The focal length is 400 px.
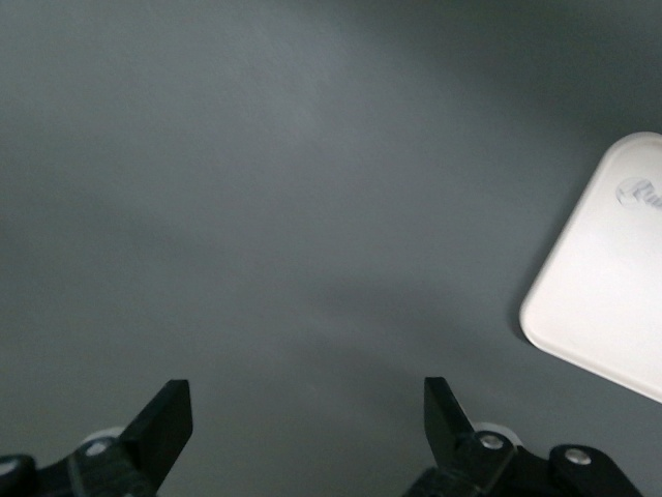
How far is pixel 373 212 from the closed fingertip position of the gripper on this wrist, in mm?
258

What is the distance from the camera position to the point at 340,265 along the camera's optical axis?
0.41 metres

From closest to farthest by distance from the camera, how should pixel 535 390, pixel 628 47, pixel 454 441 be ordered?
pixel 454 441 → pixel 628 47 → pixel 535 390

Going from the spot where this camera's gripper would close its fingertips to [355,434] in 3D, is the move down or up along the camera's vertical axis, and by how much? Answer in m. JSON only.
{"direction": "down", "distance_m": 0.137}

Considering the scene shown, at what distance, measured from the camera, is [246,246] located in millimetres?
413

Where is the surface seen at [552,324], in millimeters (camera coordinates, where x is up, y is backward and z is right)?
(-71, -396, 217)

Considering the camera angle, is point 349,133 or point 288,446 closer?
point 349,133

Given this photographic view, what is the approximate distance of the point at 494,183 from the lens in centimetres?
38.1

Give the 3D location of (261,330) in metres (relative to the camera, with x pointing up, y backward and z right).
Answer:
(-0.083, -0.428, -0.078)

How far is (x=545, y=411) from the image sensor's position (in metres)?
0.41

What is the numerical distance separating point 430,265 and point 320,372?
0.535ft

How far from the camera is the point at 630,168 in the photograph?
366 millimetres

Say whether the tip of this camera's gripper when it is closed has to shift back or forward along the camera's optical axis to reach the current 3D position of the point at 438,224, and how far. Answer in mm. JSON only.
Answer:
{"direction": "forward", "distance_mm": 228}

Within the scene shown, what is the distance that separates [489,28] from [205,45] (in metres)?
0.27

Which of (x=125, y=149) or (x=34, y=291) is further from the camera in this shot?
(x=34, y=291)

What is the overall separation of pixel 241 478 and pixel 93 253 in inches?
11.99

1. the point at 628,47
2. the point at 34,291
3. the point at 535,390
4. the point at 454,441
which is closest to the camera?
the point at 454,441

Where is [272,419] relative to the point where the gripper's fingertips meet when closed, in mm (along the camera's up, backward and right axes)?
(-123, -281, -58)

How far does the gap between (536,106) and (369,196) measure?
17.3cm

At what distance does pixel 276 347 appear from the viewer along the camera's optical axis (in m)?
0.43

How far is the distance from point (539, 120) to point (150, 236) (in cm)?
40.1

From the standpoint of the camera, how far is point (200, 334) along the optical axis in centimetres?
43.5

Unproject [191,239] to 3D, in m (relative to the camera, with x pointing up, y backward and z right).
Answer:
(0.014, -0.417, -0.148)

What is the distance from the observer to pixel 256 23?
14.80 inches

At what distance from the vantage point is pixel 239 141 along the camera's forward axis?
396mm

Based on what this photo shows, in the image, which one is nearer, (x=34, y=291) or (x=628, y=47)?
(x=628, y=47)

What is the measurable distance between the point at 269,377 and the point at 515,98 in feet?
1.22
